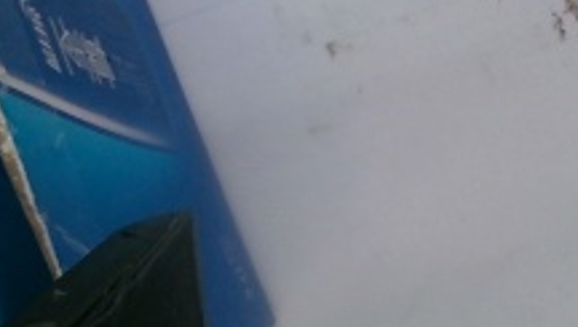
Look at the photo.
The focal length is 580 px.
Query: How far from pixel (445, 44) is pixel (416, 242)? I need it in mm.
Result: Straight line: 103 mm.
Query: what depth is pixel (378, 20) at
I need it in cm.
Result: It's roughly 29.7 cm from the lens.
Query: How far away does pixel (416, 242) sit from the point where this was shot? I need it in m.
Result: Estimated at 0.294 m.
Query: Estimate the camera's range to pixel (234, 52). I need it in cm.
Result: About 30.7 cm.
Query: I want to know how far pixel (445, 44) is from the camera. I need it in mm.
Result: 292 mm, roughly.
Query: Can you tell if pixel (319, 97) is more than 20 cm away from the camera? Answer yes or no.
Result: Yes.
